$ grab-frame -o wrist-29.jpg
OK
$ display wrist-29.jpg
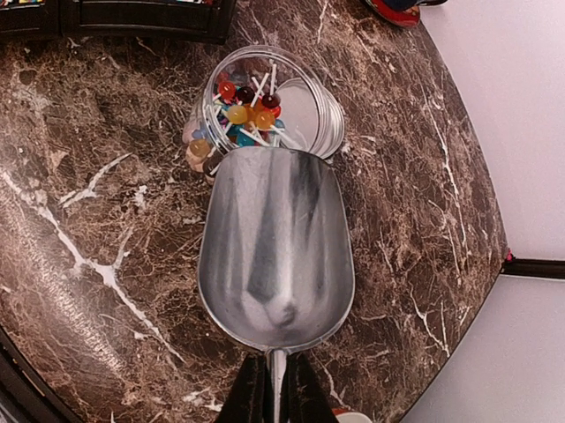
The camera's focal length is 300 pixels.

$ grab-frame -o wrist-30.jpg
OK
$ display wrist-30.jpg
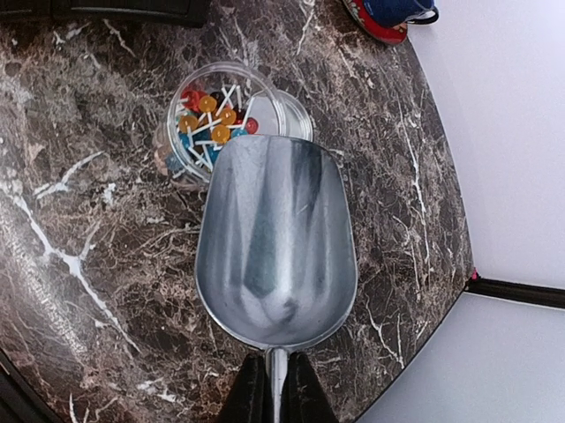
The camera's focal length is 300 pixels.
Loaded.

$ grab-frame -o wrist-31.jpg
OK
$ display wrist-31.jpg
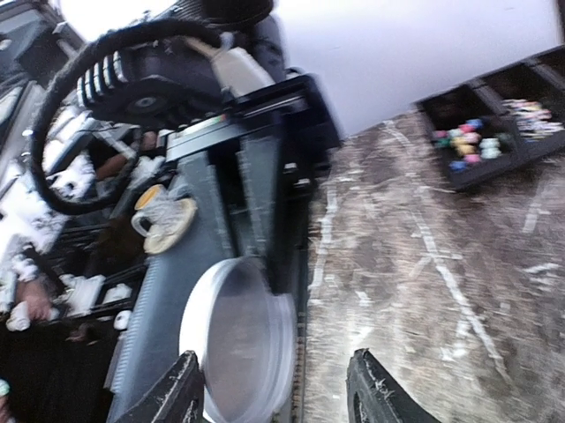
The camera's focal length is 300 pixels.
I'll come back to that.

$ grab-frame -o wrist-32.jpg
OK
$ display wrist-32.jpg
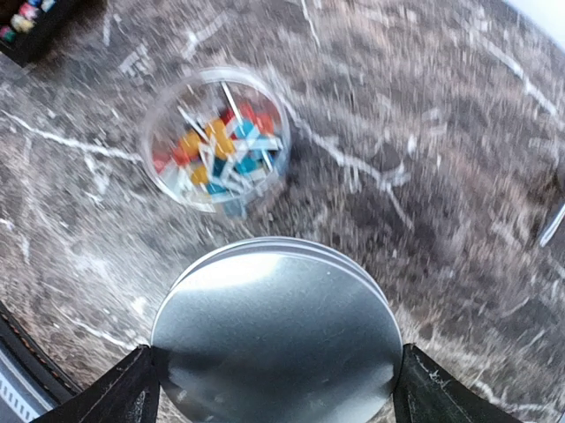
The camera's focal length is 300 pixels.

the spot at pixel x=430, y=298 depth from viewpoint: 23.3 centimeters.
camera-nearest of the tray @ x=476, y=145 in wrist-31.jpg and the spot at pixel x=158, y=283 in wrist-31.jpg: The tray @ x=476, y=145 in wrist-31.jpg.
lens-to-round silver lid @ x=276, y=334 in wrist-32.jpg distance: 8.4 centimeters.
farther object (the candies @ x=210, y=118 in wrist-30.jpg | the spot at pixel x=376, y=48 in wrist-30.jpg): The spot at pixel x=376, y=48 in wrist-30.jpg.
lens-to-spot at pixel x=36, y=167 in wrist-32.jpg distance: 26.0 centimeters.
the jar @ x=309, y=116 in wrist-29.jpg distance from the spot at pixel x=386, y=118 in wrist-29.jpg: 12.6 centimeters.
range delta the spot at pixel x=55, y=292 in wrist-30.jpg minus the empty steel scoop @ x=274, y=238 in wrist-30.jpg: 7.0 centimeters.
